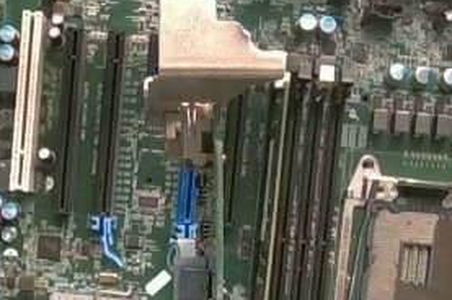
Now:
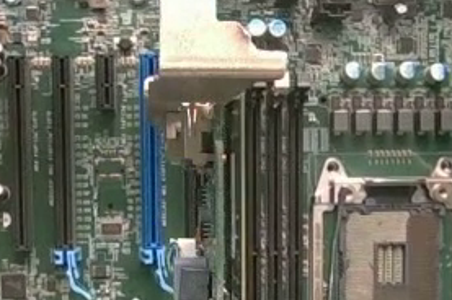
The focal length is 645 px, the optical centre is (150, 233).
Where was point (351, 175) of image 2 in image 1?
[385, 173]
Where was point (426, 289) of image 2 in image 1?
[447, 292]
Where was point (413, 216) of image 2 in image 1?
[442, 219]
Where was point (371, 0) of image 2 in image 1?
[422, 6]
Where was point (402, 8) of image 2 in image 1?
out of view
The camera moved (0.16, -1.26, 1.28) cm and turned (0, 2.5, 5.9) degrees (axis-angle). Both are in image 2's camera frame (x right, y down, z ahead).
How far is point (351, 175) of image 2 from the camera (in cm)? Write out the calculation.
In image 1: (385, 173)
Lens distortion: small
With the camera's turn undone = (385, 173) rotated by (0, -2.5, -5.9) degrees = (346, 152)
Parallax in y = 152 - 175 = -23 px
Pixels from centre = 152 - 233 = -81 px
Depth = (focal length * move down - pixels from centre * move ahead) / parallax = (645 * (-1.26) - (-81) * 1.28) / (-23) = (-812.7 - (-103.68)) / (-23) = -709.02 / (-23) = 30.8 cm
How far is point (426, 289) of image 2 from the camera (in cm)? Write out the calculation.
In image 1: (447, 292)
Lens distortion: small
With the camera's turn undone = (447, 292) rotated by (0, -2.5, -5.9) degrees = (418, 262)
Parallax in y = 262 - 289 = -27 px
Pixels from centre = 262 - 233 = 29 px
Depth = (focal length * move down - pixels from centre * move ahead) / parallax = (645 * (-1.26) - 29 * 1.28) / (-27) = (-812.7 - 37.12) / (-27) = -849.82 / (-27) = 31.5 cm
